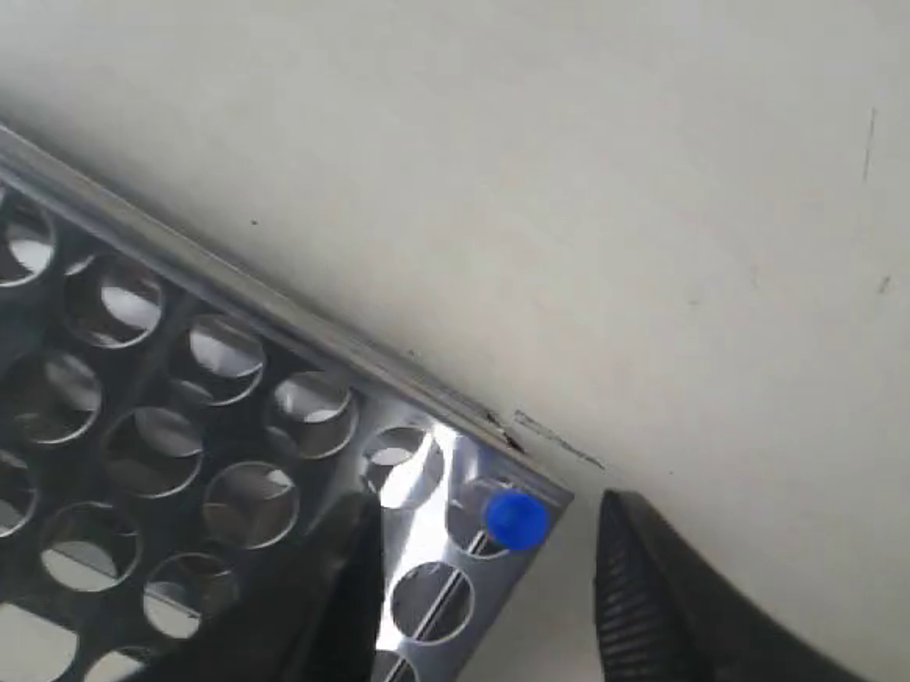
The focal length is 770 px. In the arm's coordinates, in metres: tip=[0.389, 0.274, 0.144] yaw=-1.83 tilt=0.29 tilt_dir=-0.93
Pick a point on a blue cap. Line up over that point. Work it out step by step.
Blue cap: at (515, 514)
Going straight down, the gripper lands at: (436, 430)
Offset right in the picture ≈ 0.013 m
Offset up in the picture ≈ -0.011 m
Picture right, in the arm's axes = (cos(yaw), sin(yaw)) = (cos(-1.83), sin(-1.83)) = (-0.256, -0.967)
Picture up, in the arm's axes = (-sin(yaw), cos(yaw)) = (0.967, -0.256)
Move = offset right * picture right + offset up * picture up = 0.013 * (-0.256, -0.967) + (-0.011) * (0.967, -0.256) = (-0.014, -0.010) m
Target = tip + move = (0.389, 0.274) + (-0.014, -0.010) = (0.375, 0.264) m
Distance to move = sqrt((-0.014)^2 + (-0.010)^2) = 0.017 m
Lined up before the move (within 0.02 m)? 0.017 < 0.02, so yes
